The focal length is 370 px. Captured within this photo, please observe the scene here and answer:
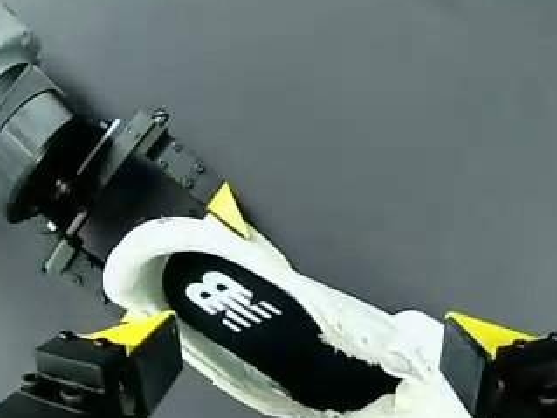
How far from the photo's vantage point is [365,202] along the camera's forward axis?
0.272 m

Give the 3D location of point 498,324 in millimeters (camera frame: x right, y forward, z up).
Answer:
(178, 252, -98)

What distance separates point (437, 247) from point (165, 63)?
278mm

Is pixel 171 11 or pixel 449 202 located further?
pixel 171 11

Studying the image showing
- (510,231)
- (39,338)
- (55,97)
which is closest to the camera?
(55,97)

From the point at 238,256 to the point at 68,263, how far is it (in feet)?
0.391

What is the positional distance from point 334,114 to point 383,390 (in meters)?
0.214

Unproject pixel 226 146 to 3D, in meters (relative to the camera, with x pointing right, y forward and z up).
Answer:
(-0.042, 0.285, 0.049)

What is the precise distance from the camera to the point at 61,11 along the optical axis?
1.052 feet

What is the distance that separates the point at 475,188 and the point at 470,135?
0.146ft

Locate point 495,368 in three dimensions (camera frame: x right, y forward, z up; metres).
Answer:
(0.049, 0.069, -0.038)

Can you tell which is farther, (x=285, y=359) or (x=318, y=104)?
(x=318, y=104)

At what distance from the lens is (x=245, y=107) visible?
0.944 feet

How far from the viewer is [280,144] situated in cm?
28.2

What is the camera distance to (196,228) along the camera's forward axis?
0.193 metres

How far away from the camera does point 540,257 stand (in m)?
0.254

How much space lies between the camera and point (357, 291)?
26.5cm

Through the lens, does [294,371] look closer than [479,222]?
Yes

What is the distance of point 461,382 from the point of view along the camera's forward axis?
0.087 metres

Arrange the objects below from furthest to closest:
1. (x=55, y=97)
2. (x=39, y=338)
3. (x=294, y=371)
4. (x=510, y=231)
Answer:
(x=39, y=338) > (x=510, y=231) > (x=294, y=371) > (x=55, y=97)

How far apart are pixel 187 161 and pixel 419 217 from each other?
0.175 meters

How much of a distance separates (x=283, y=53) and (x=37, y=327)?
341 mm

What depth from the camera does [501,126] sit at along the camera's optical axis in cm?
26.9
